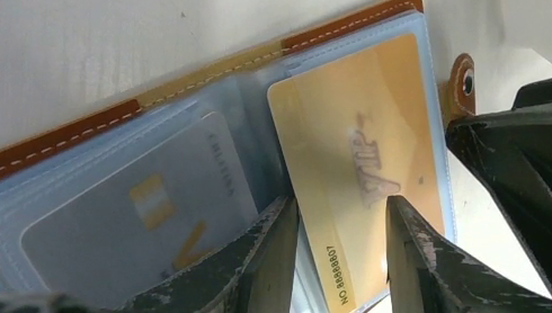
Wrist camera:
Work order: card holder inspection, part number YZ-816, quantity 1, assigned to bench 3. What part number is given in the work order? The part number in the work order is YZ-816.
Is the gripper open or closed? Partly open
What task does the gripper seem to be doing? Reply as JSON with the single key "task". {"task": "handling a card in a card holder, either putting it in or taking it out"}
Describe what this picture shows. A black gripper reaches over an open card holder with clear sleeves and brown stitched edging, with a yellow-orange card between its fingers and a greyish card in the sleeve beside it.
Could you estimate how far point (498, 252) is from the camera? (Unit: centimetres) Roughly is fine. 24
